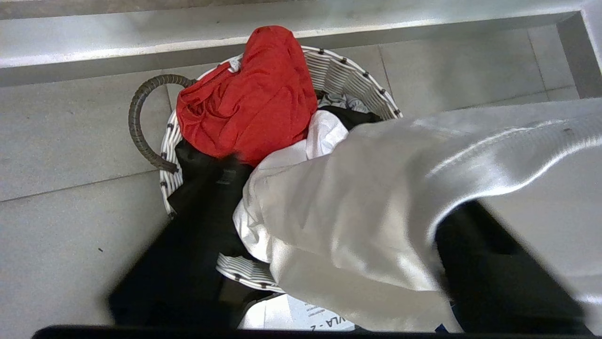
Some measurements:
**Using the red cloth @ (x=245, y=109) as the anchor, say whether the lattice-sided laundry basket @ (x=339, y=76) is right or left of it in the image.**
Right.

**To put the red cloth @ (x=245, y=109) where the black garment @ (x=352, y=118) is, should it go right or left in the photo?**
Right.

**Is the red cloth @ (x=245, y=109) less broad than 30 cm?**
Yes.

